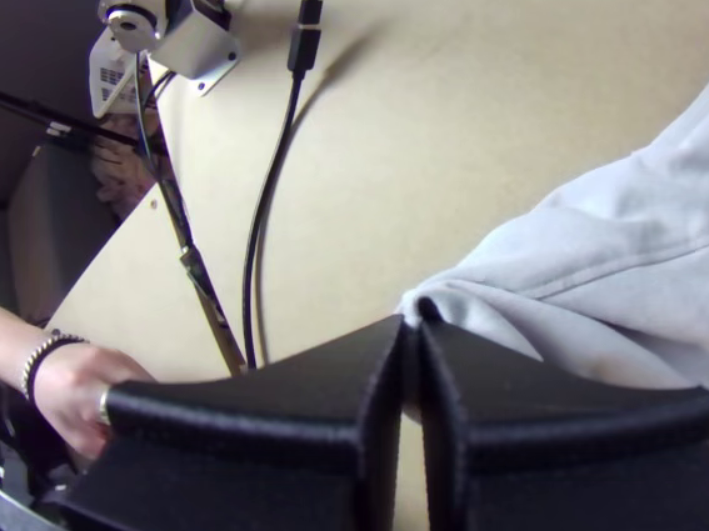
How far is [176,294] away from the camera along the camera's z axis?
13.31 inches

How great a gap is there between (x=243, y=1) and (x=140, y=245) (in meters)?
0.242

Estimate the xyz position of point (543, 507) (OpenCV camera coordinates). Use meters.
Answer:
(0.017, 0.024, 0.034)

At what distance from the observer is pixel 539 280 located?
7.30 inches

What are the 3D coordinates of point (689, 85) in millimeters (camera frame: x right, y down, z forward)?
(189, -99, 173)

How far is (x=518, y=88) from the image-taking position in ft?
0.727

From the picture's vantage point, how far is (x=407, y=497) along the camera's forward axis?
0.804 feet

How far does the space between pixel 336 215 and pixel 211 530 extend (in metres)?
0.246

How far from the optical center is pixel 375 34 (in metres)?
0.266

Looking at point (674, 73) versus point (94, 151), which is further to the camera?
point (94, 151)

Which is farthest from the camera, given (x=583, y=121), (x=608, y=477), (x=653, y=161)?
(x=583, y=121)

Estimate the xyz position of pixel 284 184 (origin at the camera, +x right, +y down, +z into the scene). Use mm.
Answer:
(-49, -55, 293)

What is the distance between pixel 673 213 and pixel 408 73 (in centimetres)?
18.0

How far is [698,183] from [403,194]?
0.552 ft

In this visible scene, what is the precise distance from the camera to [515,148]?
223 millimetres

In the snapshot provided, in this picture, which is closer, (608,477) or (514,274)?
(608,477)

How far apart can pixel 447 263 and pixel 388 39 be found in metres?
0.156

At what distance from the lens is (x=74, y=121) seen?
1.115 m

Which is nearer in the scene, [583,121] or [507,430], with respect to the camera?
[507,430]

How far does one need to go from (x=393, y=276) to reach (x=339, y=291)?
37 mm

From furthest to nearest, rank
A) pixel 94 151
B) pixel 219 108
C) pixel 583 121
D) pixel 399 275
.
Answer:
pixel 94 151 → pixel 219 108 → pixel 399 275 → pixel 583 121

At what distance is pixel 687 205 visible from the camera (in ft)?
0.531

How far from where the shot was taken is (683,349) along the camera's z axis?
0.161 metres
